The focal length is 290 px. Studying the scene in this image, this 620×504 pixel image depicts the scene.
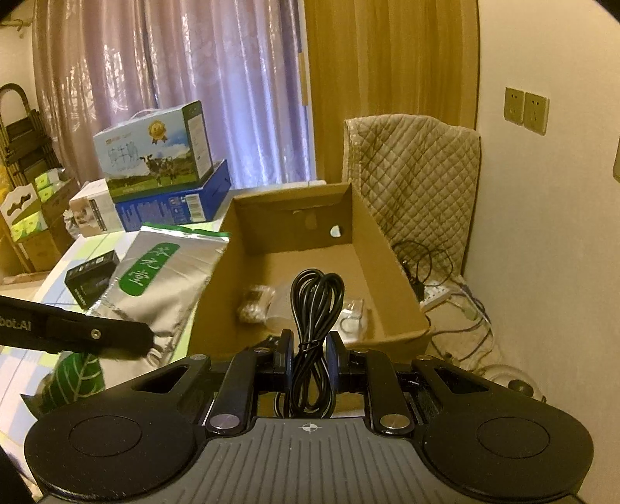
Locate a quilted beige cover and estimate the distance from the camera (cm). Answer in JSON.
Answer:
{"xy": [414, 186], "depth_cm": 77.9}

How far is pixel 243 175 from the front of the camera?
1645 millimetres

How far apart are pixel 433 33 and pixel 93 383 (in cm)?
94.8

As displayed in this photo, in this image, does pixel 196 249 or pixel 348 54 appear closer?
pixel 196 249

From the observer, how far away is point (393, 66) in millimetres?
623

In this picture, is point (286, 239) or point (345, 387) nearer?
point (345, 387)

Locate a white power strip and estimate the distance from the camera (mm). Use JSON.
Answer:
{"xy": [436, 296], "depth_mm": 835}

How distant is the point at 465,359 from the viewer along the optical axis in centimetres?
67.5

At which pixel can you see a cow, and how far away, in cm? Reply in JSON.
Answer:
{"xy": [161, 168], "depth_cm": 60.1}

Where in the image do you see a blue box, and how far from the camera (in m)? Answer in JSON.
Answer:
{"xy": [174, 206], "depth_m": 0.661}

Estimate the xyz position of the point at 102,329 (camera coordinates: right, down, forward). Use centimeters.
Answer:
(-10.3, 3.0, 11.6)

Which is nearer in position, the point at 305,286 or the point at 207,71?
the point at 305,286

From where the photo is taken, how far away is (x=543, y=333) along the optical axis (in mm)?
521

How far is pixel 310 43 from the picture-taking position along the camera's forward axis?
58.6 centimetres

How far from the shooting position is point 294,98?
134.9 centimetres

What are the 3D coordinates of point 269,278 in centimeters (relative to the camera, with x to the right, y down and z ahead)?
(-7.0, 1.8, 50.6)

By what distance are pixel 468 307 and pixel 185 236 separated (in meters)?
0.865

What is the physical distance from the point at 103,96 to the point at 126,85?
194 mm

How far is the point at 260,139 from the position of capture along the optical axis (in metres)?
1.504

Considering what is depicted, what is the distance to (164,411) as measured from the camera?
0.183 ft

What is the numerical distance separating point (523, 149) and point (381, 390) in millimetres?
760
